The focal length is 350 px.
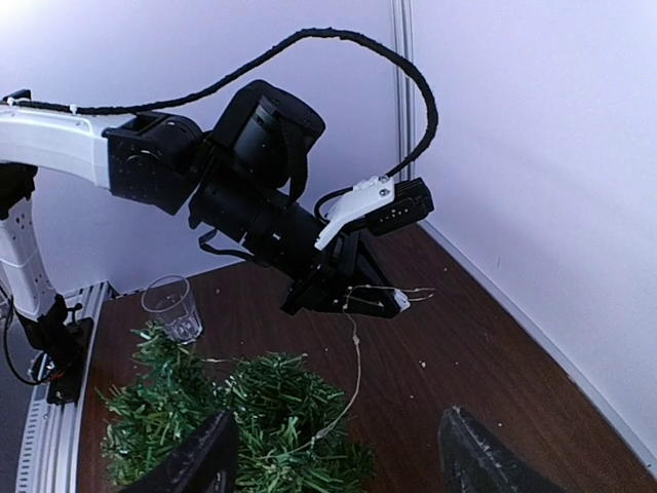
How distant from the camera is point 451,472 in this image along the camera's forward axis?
3.07 inches

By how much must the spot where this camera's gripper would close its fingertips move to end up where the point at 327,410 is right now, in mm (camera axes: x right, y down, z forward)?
(-5, 46, 103)

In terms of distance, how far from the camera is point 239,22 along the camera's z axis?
0.511 meters

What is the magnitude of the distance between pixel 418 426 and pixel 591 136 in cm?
41.2

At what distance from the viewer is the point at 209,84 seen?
0.556 metres

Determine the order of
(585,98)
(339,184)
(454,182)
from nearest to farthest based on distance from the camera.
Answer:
(585,98), (454,182), (339,184)

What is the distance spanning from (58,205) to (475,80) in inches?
32.08

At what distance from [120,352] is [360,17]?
75.6 centimetres

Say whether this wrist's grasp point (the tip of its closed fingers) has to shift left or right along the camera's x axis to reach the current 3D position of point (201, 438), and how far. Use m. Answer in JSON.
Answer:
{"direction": "left", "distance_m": 0.034}

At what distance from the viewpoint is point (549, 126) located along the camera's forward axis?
1.247 feet

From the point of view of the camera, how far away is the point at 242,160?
242 millimetres

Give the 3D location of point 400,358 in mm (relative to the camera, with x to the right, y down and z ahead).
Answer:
(95, 162, 469)

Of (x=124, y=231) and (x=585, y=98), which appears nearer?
(x=585, y=98)

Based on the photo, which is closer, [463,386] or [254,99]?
[254,99]

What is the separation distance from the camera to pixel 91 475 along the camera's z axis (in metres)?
0.322

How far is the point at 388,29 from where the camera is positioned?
60.1 centimetres

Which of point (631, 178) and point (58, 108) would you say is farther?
point (631, 178)

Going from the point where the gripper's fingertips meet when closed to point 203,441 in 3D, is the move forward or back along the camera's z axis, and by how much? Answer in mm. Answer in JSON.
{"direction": "back", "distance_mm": 21}

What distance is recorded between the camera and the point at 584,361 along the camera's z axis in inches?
15.58

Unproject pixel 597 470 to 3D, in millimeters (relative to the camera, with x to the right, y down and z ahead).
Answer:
(322, 275, 274)

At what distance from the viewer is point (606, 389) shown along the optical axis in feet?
1.166

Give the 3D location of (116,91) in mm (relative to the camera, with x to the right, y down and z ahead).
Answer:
(-389, -273, 499)

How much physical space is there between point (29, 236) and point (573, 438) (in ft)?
2.469

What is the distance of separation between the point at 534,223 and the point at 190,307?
1.766ft

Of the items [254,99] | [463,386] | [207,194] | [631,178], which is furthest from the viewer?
[463,386]

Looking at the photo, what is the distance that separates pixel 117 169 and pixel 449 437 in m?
0.279

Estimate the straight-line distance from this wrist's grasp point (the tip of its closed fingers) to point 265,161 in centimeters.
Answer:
19.4
